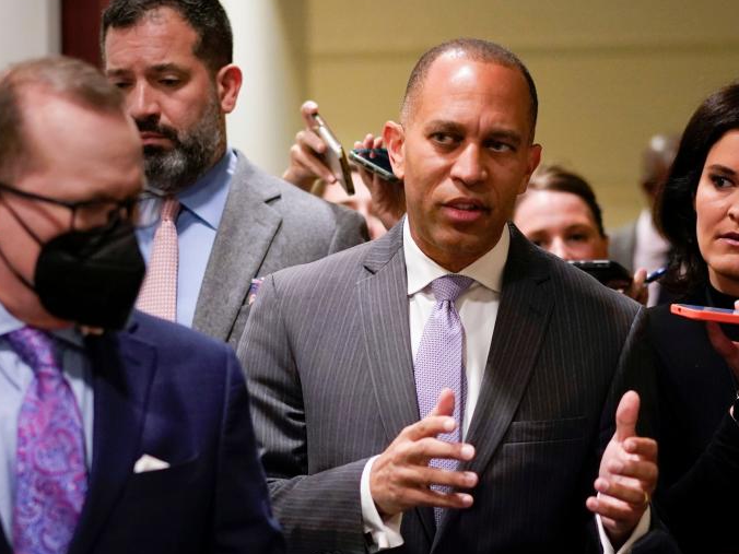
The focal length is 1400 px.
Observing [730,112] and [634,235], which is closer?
[730,112]

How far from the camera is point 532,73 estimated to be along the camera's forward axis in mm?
7790

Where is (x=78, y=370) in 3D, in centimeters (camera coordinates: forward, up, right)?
(178, -12, -37)

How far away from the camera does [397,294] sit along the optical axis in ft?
7.66

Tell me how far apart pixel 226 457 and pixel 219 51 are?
56.3 inches

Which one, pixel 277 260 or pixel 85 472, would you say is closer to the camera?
pixel 85 472

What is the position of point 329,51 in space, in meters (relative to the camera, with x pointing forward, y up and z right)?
(7.95, 1.28, -0.23)

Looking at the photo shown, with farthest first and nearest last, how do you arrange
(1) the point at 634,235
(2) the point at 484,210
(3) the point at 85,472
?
1. (1) the point at 634,235
2. (2) the point at 484,210
3. (3) the point at 85,472

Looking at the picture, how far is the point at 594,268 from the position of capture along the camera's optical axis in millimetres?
3023

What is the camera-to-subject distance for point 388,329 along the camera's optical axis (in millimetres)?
2302

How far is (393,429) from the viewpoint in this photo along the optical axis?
2225mm

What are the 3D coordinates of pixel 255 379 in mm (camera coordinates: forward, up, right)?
(2348, -173, -192)

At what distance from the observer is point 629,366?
2322 millimetres

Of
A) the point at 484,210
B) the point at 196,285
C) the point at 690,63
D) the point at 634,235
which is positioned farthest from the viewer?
the point at 690,63

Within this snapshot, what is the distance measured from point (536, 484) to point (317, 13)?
6.00m

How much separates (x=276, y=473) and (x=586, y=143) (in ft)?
19.1

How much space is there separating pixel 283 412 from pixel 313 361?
0.10 metres

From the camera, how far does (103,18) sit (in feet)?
9.85

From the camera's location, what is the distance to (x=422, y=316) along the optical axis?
2350 mm

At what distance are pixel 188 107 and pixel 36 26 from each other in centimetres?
137

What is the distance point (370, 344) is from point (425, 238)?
205mm

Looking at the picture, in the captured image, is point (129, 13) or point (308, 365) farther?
point (129, 13)

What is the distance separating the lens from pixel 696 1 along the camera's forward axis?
770cm
